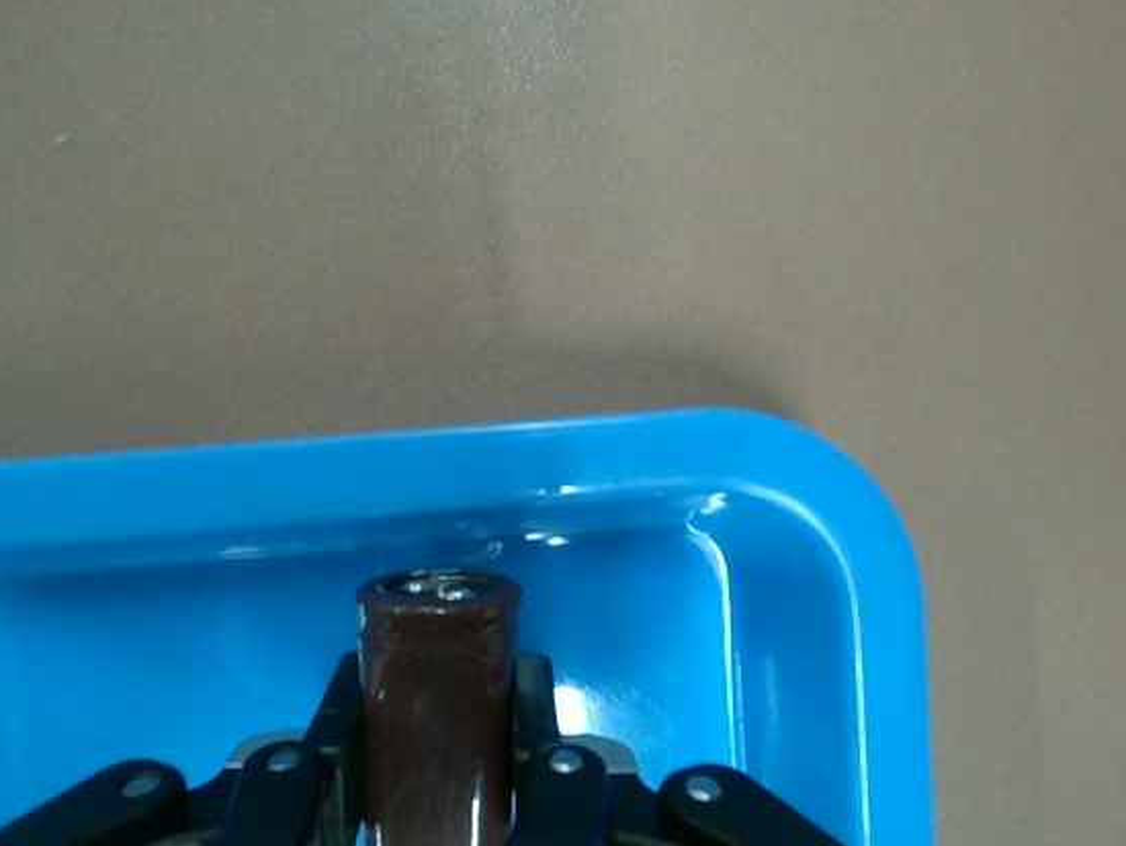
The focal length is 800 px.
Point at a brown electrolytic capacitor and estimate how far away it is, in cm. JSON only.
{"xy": [435, 625], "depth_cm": 13.0}
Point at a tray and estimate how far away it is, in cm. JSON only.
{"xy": [52, 619], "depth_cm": 15.5}
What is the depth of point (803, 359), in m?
0.16
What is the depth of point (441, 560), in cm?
15.9
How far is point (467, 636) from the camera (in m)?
0.13
